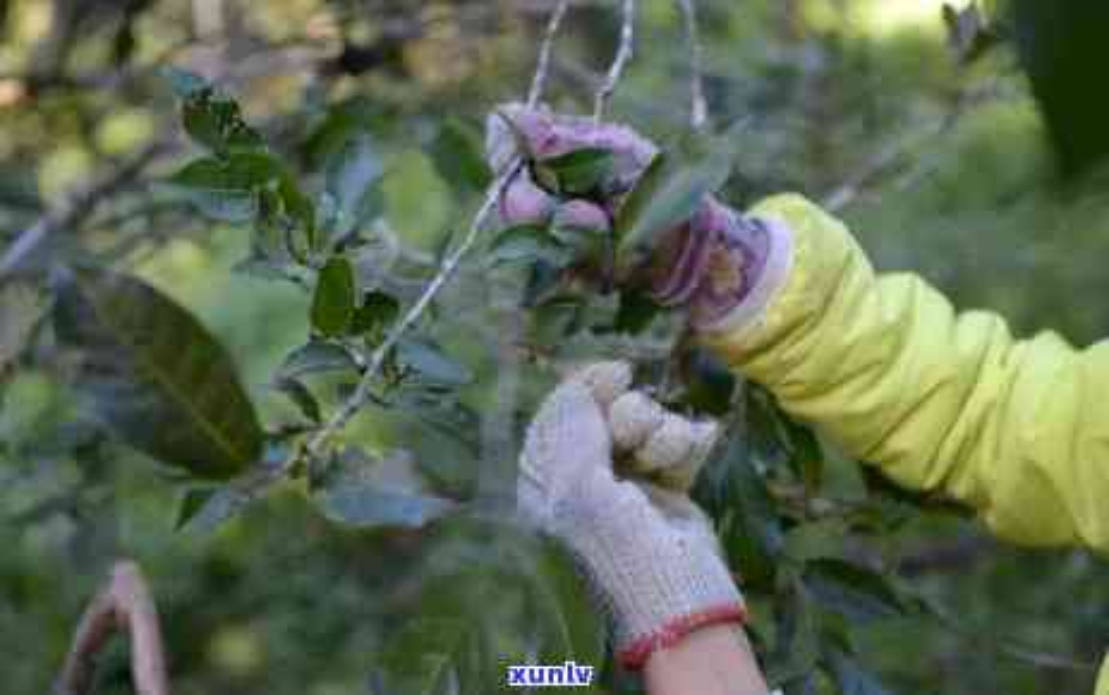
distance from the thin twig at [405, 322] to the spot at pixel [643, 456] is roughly 20 cm
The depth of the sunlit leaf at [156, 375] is 134 cm.
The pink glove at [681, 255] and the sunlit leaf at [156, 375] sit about 37 cm from each other.
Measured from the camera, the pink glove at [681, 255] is 158 cm away.
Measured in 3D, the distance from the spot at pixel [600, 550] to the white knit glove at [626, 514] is 3 cm.
